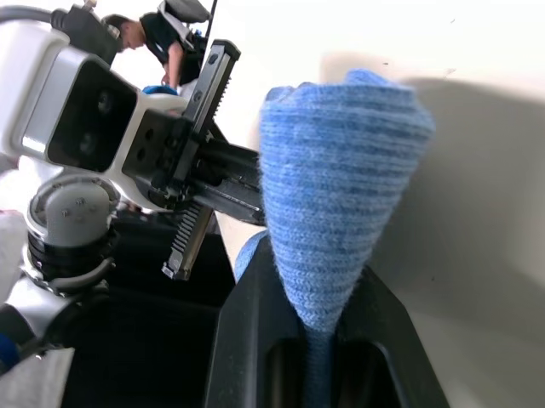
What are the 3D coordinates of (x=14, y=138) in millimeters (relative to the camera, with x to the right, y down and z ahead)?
(-90, -23, 114)

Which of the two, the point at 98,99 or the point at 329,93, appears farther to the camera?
the point at 98,99

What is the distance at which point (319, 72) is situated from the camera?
17.3 cm

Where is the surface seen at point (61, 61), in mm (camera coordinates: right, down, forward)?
(-74, -50, 115)

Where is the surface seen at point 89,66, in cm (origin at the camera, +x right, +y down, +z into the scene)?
(-6.6, -5.0, 11.8)

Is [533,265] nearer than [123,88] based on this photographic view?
Yes

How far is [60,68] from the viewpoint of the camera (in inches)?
4.51

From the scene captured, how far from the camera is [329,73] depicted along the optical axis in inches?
6.45

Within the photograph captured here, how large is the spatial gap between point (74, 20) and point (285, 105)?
0.422ft

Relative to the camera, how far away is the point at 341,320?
61mm

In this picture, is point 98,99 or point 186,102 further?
point 186,102

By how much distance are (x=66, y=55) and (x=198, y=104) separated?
0.057 m

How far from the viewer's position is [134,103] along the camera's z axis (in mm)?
143

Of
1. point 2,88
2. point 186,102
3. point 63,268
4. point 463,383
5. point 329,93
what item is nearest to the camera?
point 329,93

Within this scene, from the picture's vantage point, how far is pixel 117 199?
0.905 feet

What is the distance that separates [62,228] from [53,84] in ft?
0.566

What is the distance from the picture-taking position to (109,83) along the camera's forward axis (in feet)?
0.418

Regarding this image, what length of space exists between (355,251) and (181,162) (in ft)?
0.384

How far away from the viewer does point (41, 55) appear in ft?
0.372

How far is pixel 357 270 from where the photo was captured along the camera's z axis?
0.061 metres

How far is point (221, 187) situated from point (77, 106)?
6.4cm

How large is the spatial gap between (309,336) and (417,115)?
0.044 m

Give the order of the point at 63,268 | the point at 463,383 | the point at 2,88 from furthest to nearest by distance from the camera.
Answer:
the point at 63,268 → the point at 2,88 → the point at 463,383
